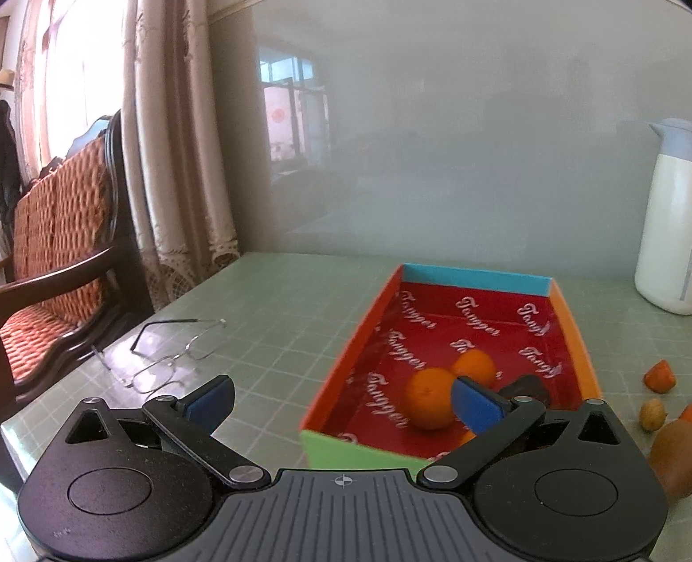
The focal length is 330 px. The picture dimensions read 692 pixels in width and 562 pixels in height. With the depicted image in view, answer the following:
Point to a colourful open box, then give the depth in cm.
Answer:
(353, 356), 23.0 cm

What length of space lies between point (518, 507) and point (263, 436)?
0.696ft

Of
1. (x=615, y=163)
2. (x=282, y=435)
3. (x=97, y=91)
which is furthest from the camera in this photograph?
(x=97, y=91)

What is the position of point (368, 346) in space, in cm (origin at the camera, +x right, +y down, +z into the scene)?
(1.8, 5.2, 26.0)

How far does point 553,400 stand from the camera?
0.220 m

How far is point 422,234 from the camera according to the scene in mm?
542

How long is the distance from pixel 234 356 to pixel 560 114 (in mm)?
552

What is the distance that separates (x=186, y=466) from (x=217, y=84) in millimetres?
724

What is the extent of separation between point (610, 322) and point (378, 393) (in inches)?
11.93

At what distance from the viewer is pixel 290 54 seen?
0.500 meters

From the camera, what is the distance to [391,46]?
0.438 m

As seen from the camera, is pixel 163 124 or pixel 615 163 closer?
pixel 615 163

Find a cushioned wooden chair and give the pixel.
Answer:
[56, 259]

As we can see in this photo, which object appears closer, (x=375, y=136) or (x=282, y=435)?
(x=282, y=435)

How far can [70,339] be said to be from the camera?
537mm

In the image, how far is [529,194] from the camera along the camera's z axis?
0.448m

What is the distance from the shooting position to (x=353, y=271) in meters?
0.503

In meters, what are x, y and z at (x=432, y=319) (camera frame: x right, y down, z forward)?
(0.094, 0.042, 0.353)

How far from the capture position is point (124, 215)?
62.8 cm
